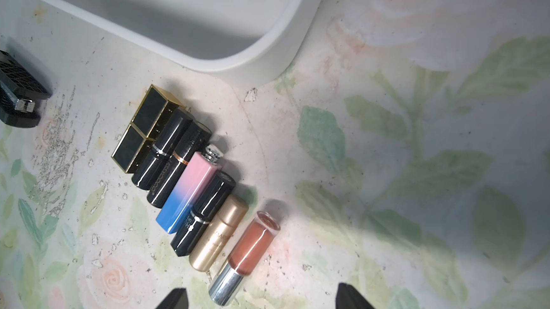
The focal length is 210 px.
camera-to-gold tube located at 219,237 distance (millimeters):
170
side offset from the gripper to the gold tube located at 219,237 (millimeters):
left: 31
